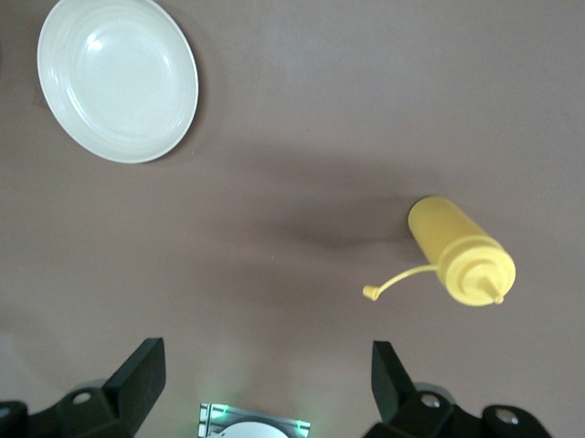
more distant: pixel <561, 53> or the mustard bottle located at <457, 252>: Pixel <561, 53>
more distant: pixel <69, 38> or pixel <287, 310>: Pixel <287, 310>
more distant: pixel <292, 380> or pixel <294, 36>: Pixel <292, 380>
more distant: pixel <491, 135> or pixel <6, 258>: Pixel <6, 258>
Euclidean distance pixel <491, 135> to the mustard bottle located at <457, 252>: 19.3 cm
